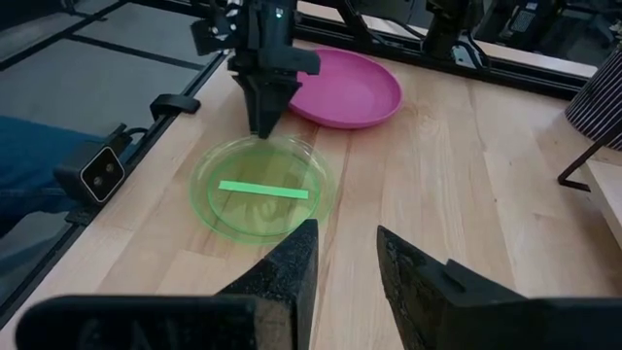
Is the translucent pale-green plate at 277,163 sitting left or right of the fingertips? left
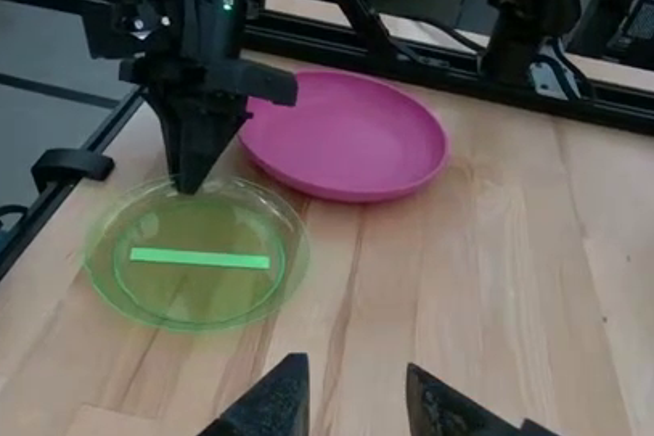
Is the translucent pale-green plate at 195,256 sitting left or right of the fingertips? left
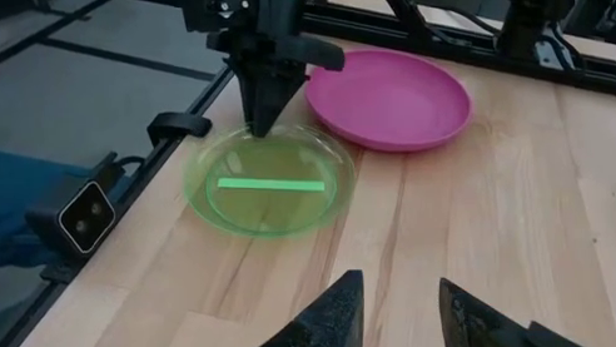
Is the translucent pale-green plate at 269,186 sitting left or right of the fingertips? left
